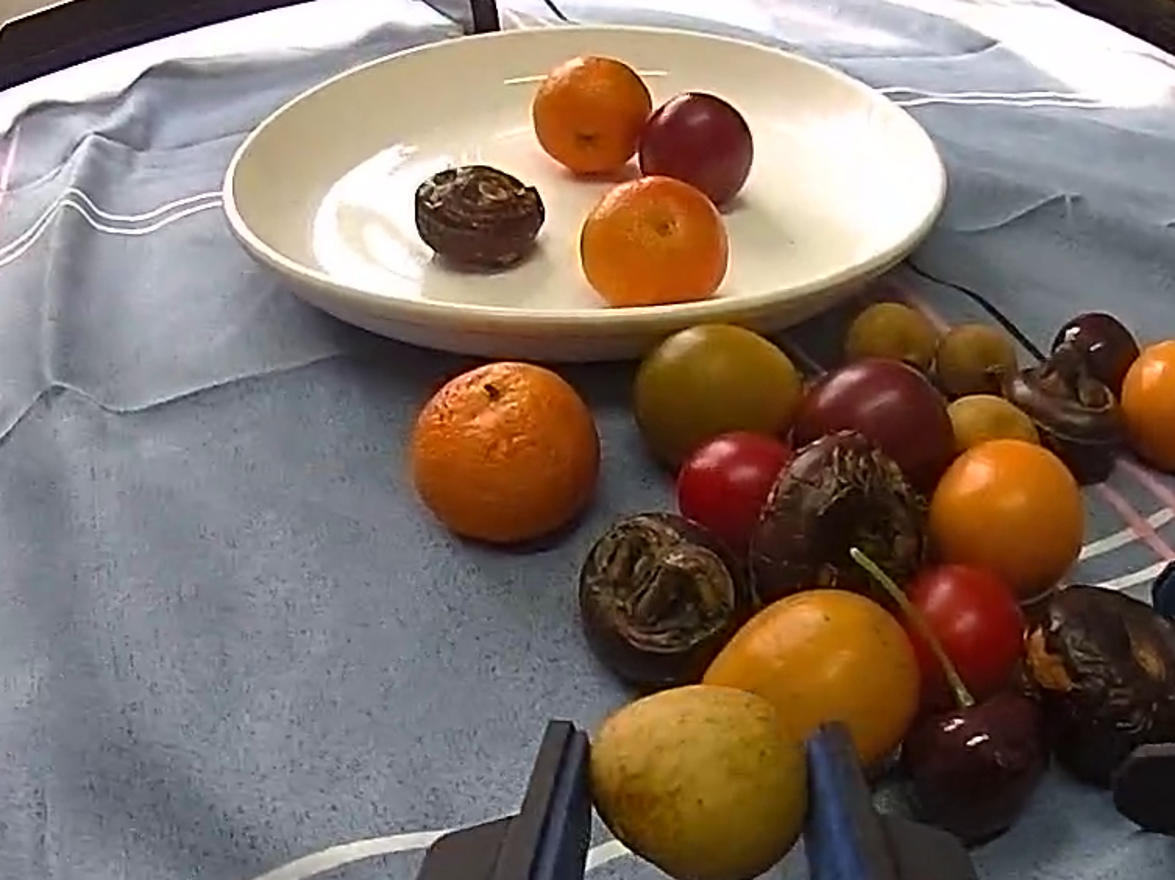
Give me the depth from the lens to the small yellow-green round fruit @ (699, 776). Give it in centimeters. approximately 10.8 cm
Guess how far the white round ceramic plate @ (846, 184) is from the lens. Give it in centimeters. approximately 35.0 cm
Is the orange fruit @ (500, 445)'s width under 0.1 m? yes
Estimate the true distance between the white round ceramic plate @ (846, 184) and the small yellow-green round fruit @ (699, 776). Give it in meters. approximately 0.294 m
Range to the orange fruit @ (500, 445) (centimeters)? approximately 20.9 cm
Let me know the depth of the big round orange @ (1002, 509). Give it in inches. approximately 7.9 in
